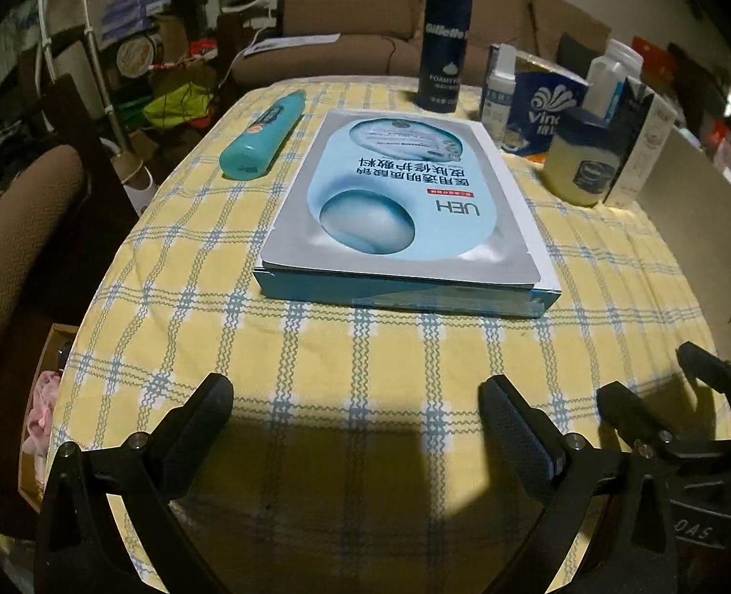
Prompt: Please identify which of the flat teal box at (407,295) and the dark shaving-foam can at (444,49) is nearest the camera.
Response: The flat teal box, by the look of it.

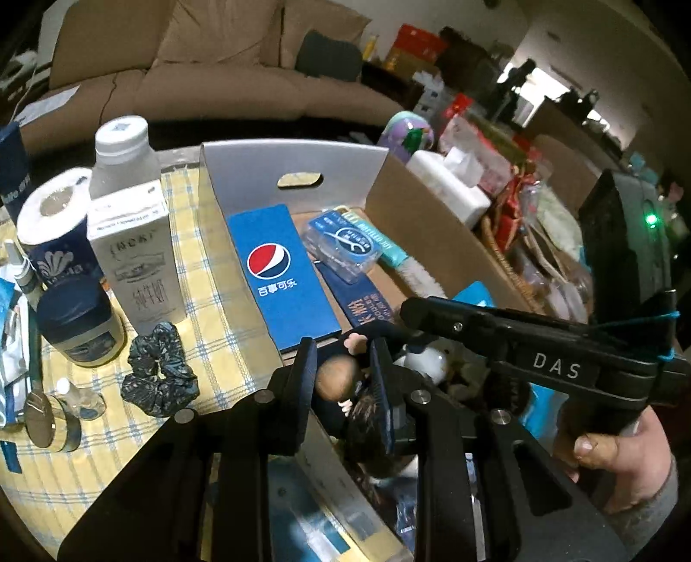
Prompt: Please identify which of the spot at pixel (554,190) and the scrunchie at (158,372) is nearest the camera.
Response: The scrunchie at (158,372), by the look of it.

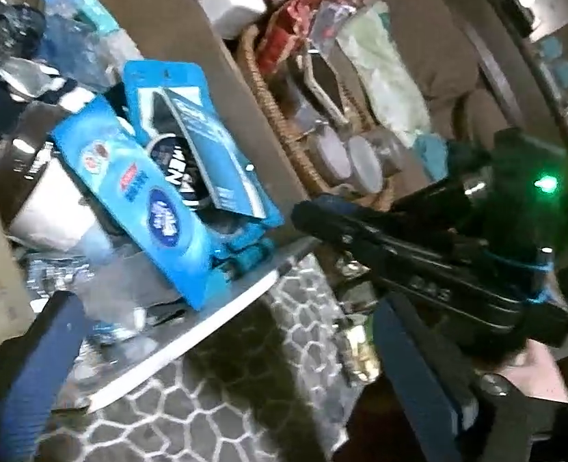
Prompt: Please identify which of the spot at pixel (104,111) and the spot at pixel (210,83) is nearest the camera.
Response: The spot at pixel (104,111), by the look of it.

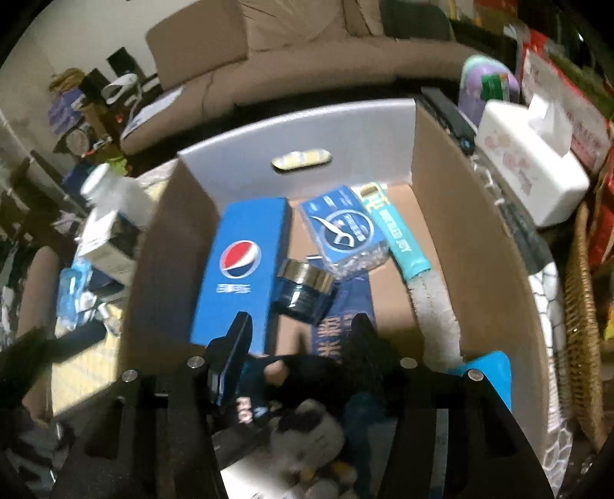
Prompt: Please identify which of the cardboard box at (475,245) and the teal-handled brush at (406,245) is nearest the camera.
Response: The cardboard box, by the look of it.

